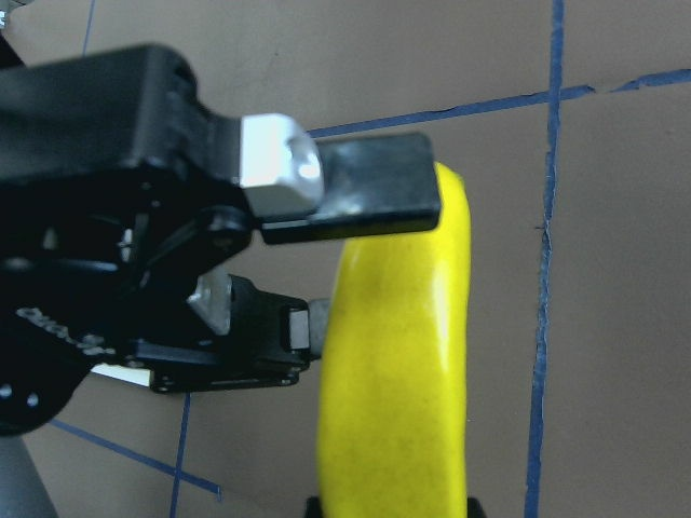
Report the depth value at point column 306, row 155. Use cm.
The camera is 11.0 cm from point column 306, row 155.
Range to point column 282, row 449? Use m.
Its depth is about 0.507 m.
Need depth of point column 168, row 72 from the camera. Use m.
Depth: 0.103 m.
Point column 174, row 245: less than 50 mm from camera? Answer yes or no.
No.
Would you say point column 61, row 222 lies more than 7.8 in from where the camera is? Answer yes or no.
No.
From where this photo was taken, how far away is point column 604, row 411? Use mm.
Maybe 354 mm.
